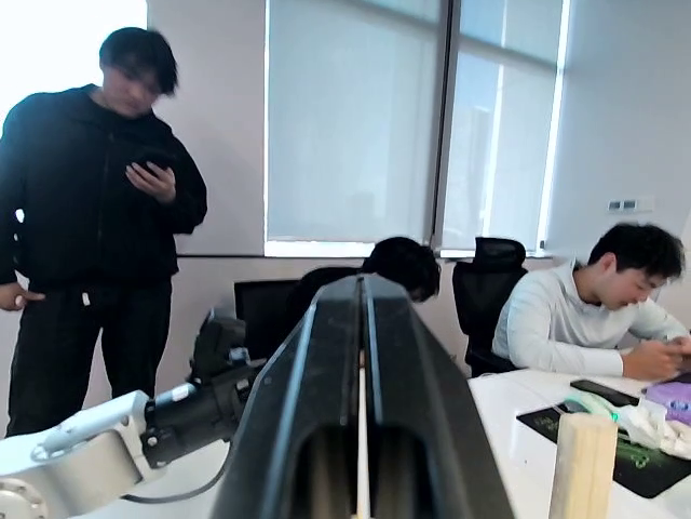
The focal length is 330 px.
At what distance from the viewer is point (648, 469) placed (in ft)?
1.783

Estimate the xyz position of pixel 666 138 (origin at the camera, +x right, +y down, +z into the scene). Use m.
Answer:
(1.789, -0.769, 1.837)

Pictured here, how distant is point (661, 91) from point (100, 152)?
275.4cm

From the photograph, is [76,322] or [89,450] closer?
[89,450]

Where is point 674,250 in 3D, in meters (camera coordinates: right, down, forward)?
(0.906, -0.067, 0.914)

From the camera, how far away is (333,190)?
1.919 m

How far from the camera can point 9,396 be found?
36.89 inches

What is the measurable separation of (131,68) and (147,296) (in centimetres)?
65.7

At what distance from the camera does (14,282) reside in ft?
2.931

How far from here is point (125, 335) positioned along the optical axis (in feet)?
3.453

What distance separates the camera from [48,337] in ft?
3.073

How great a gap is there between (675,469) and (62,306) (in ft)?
4.813

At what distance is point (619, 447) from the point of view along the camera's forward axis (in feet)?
1.979

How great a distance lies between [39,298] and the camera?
3.066 ft

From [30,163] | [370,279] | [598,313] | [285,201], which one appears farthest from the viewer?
[285,201]

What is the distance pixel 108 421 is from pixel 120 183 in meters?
0.985

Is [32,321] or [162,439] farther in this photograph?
[32,321]

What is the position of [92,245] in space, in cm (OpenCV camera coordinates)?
(-75.2, -8.2, 95.1)

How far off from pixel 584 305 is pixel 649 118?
5.359 ft

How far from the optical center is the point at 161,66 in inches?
35.93

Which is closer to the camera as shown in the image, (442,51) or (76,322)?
(76,322)

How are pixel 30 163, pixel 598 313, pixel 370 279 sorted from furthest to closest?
pixel 598 313, pixel 30 163, pixel 370 279

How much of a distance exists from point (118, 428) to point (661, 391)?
933mm
